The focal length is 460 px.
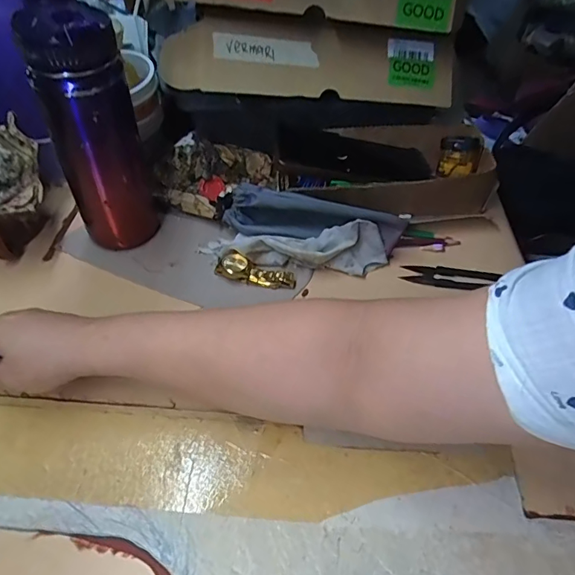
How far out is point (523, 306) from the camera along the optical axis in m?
0.205

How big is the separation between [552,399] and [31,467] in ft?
1.125

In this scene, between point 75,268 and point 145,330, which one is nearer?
point 145,330

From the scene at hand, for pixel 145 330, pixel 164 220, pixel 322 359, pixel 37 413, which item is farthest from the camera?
pixel 164 220

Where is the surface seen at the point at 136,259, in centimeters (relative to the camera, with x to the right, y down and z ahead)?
(-15.5, -2.9, 46.8)

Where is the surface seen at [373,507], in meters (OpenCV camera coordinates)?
(0.060, 0.154, 0.319)

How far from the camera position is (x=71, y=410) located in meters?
0.362

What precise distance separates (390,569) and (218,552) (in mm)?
112

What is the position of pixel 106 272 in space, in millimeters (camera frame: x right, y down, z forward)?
(-182, -15, 457)

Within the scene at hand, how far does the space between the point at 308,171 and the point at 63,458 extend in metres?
0.328

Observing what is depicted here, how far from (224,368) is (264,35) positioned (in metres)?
0.335

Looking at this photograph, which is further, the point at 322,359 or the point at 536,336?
the point at 322,359

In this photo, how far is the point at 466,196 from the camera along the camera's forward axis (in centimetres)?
47.1

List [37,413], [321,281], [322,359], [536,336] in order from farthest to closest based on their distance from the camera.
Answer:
1. [321,281]
2. [37,413]
3. [322,359]
4. [536,336]

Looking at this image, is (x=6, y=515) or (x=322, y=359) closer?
(x=322, y=359)

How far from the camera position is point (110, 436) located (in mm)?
349

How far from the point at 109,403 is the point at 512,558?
310 millimetres

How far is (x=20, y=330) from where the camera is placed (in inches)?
12.77

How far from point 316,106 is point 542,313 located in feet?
1.151

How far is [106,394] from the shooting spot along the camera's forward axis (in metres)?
0.373

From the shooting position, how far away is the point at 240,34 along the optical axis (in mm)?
445

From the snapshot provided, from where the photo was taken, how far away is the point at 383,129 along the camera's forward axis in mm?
507

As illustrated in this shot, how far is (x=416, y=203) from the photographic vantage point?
48.0 cm
